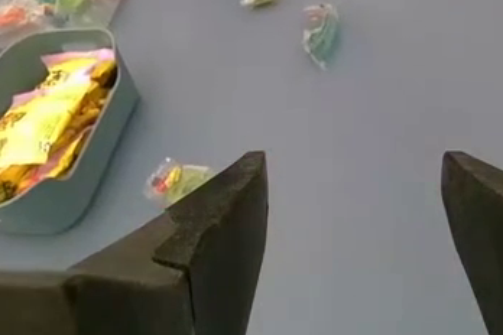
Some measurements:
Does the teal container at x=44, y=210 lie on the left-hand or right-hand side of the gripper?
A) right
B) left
B
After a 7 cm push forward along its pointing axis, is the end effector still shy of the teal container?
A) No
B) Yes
B
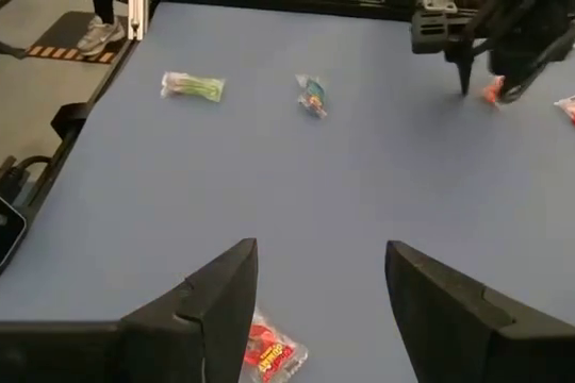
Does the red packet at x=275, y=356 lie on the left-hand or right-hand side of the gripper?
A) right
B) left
B
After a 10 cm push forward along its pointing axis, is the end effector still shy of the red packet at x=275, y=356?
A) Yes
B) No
B
